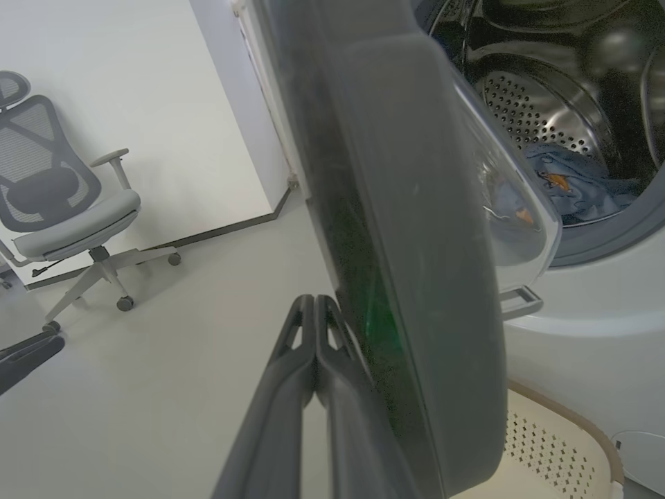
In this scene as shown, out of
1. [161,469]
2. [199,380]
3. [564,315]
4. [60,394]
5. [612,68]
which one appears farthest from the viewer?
[60,394]

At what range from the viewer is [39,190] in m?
1.582

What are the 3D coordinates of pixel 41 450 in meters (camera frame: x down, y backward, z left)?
(0.516, -0.759, 0.747)

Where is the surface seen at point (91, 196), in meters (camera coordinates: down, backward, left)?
(-0.285, -1.718, 1.277)

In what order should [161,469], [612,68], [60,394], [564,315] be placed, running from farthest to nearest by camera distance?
[60,394]
[161,469]
[612,68]
[564,315]

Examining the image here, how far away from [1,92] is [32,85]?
0.472 feet

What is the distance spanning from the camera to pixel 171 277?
1544 mm

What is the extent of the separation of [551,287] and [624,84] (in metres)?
0.368

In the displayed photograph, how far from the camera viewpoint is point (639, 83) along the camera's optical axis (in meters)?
0.522

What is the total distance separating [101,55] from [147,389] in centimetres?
161.0

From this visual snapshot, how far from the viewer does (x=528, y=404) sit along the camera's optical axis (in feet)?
1.461

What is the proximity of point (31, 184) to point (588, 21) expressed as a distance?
2.130m

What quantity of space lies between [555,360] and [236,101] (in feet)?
5.923

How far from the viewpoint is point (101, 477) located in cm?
64.2

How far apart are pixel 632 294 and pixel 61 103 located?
2276 millimetres

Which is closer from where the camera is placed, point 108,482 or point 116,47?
point 108,482

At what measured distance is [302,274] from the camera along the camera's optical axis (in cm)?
118.2

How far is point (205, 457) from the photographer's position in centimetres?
62.9

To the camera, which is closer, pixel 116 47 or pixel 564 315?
pixel 564 315

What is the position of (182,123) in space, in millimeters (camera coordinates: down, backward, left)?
(-641, -1721, 763)

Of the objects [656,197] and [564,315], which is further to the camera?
[564,315]

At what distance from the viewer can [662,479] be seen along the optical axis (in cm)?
39.6

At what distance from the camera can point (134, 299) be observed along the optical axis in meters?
1.447
